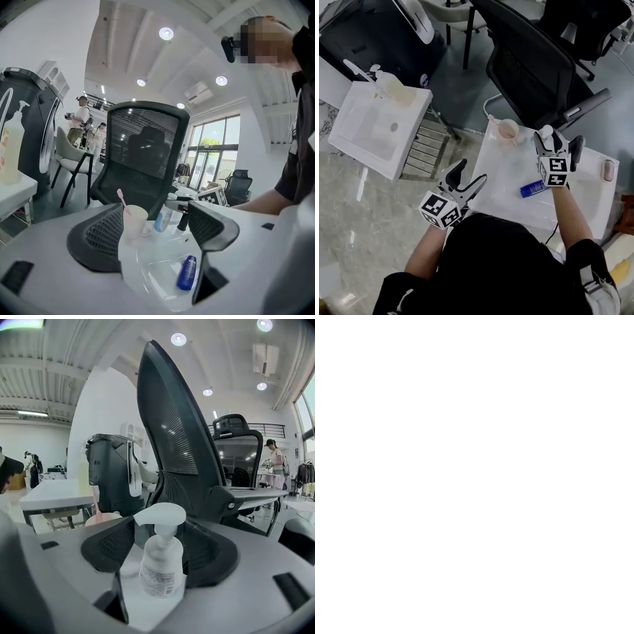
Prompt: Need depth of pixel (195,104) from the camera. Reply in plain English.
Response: Approximately 16.9 ft.

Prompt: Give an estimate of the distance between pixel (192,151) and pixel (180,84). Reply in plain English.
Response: ~13.4 ft

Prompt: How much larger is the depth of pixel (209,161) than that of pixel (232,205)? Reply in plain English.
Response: About 11.1 ft further away.

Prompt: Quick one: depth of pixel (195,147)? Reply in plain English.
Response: I'd say 18.5 ft.

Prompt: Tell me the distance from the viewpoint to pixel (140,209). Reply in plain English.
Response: It's about 1.0 ft away.

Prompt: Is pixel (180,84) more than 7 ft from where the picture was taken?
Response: yes

